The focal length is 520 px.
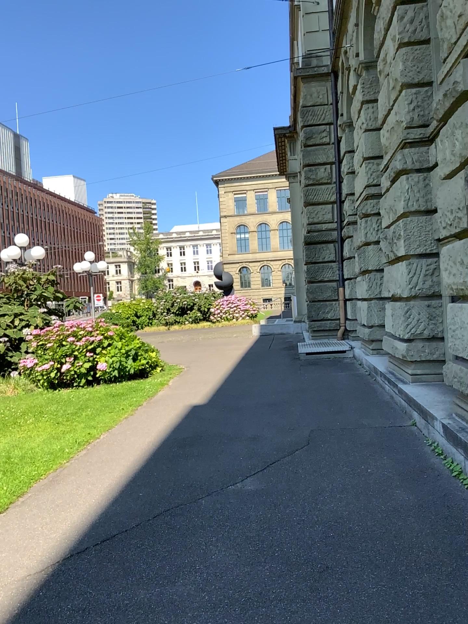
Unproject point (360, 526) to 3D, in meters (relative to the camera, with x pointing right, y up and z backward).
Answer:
(0.79, -1.37, -3.23)

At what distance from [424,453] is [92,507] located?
275 centimetres

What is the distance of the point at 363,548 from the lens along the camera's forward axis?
9.70ft

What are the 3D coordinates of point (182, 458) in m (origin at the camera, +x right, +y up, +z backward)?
(-0.46, -1.41, -4.80)

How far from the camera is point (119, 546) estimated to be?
10.5 ft

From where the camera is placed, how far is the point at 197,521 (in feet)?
11.4

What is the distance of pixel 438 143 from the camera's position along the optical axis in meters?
4.52

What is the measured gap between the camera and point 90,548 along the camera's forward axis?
3.20m

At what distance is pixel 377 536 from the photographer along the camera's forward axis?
309 cm

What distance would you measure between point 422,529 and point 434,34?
165 inches

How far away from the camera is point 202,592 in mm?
2641

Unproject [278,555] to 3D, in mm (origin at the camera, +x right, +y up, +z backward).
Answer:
(254, -1419, -2947)

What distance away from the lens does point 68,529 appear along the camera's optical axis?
350 cm

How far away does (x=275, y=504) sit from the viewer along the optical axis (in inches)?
144
